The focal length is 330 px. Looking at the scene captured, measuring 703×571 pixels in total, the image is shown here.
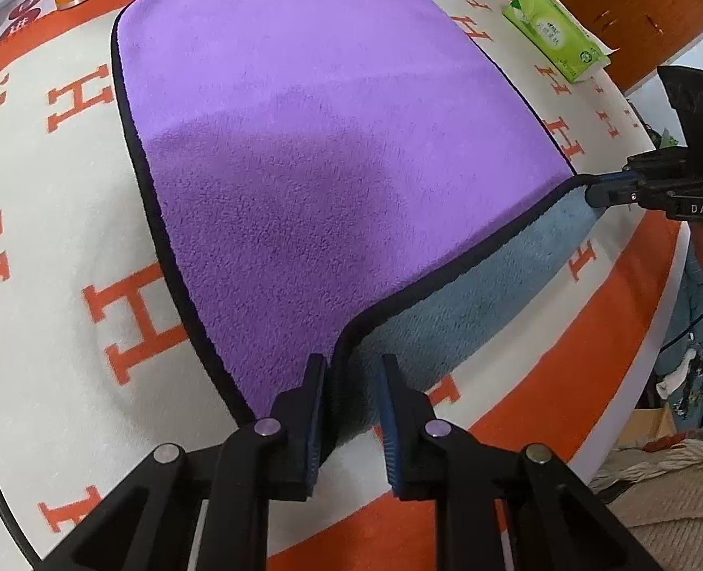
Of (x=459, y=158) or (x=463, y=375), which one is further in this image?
(x=459, y=158)

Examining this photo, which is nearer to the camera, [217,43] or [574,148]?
[217,43]

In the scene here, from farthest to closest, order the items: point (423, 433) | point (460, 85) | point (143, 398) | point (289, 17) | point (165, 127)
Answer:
point (460, 85), point (289, 17), point (165, 127), point (143, 398), point (423, 433)

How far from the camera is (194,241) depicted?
126 millimetres

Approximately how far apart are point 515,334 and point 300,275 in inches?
4.80

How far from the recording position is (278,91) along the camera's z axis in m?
0.154

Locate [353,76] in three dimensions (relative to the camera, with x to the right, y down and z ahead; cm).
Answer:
(0.2, -12.7, 17.2)

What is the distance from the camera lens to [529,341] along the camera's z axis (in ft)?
0.559

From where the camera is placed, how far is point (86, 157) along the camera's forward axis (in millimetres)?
120

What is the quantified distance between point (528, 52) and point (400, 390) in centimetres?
40.8

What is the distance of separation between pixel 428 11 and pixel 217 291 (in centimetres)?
30.3

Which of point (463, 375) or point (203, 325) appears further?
point (463, 375)

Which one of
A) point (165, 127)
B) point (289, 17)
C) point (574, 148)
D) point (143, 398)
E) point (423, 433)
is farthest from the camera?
point (574, 148)

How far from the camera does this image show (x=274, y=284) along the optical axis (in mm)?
132

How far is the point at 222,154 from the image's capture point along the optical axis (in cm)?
13.7

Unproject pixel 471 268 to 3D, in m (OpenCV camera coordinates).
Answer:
(0.054, -0.008, 0.143)

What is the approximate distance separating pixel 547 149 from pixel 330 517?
0.289 metres

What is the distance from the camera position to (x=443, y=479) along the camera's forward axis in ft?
0.201

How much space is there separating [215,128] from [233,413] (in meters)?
0.131

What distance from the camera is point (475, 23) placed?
258mm

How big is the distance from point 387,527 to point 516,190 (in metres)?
0.208

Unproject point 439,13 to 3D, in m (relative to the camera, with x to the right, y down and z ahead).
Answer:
(0.086, -0.260, 0.228)

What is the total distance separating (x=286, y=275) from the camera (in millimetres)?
135
